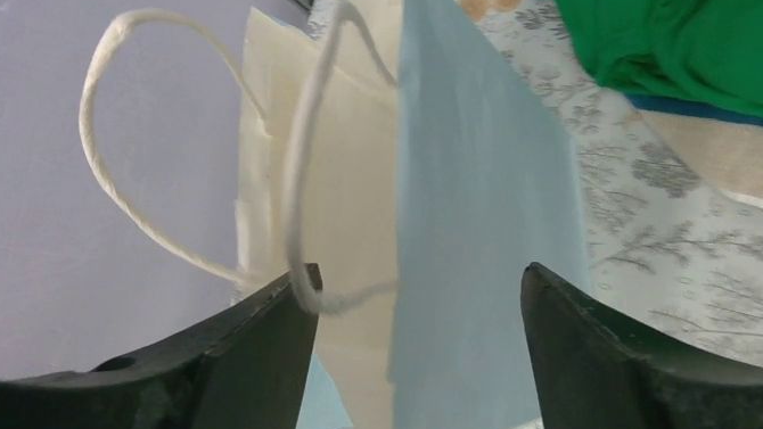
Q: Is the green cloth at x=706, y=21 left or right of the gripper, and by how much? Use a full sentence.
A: The arm's lateral step to align the jaws with the green cloth at x=706, y=21 is 0.176 meters right.
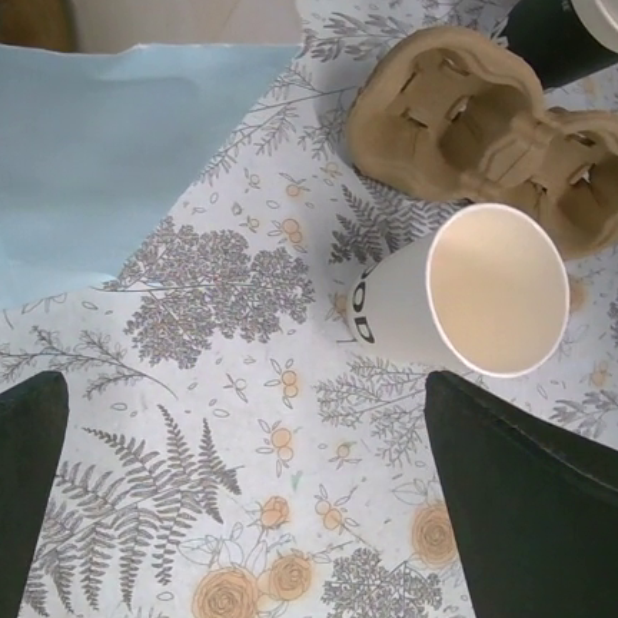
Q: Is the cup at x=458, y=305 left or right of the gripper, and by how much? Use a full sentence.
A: The arm's lateral step to align the jaws with the cup at x=458, y=305 is 0.127 meters right.
